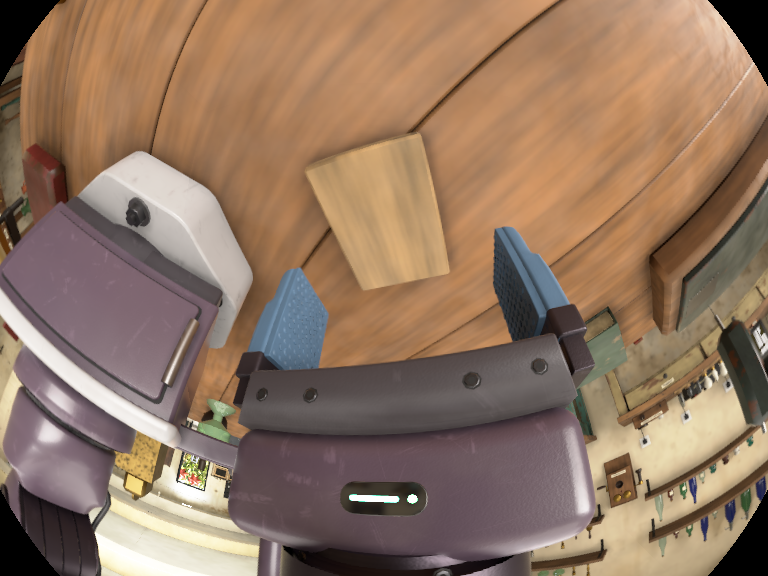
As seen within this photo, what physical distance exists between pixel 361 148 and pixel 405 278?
11.4cm

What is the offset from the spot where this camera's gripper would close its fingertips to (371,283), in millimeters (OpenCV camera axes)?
(-19, 2, 97)

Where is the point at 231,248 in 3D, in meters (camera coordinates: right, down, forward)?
(-0.134, -0.035, 0.201)

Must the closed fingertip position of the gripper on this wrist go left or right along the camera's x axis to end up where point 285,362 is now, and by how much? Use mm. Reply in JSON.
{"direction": "left", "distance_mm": 49}

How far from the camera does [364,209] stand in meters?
0.177

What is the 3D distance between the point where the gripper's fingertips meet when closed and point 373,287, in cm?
10.2

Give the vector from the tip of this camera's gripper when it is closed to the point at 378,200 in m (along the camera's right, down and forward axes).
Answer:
(-0.012, -0.054, 0.041)

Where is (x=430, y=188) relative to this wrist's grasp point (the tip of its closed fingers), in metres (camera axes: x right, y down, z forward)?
(0.023, -0.061, 0.033)

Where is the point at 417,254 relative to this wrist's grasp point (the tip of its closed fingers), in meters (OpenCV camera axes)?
(0.018, -0.020, 0.073)

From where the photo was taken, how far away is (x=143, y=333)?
0.117m

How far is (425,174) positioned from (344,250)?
8.6 cm

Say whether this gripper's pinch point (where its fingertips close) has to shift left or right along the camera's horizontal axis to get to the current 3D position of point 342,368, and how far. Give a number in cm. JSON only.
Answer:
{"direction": "left", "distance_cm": 2.0}

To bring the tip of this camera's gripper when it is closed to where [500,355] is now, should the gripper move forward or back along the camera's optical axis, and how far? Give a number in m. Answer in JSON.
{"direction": "back", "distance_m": 0.071}

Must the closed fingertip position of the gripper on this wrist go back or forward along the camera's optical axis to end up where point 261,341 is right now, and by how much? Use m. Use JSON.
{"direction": "back", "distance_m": 0.036}

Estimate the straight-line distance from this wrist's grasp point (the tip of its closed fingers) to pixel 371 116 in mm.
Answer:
104

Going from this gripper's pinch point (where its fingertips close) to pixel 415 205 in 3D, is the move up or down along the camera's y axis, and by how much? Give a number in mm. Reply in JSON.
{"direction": "up", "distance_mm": 51}

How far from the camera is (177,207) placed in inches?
5.57

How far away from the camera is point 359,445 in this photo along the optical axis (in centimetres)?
5.4

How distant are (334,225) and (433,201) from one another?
74mm

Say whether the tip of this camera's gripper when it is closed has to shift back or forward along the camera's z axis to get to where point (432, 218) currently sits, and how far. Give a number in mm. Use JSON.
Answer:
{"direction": "forward", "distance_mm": 50}
